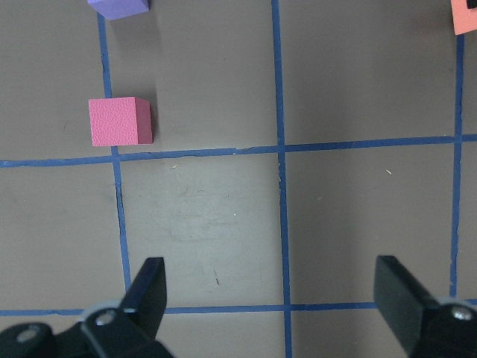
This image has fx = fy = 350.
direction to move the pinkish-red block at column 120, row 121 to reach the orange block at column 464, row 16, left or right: right
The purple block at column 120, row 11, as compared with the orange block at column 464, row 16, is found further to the left in the image.
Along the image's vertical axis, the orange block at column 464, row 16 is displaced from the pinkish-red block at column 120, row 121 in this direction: up.
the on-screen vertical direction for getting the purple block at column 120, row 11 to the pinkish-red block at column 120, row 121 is down
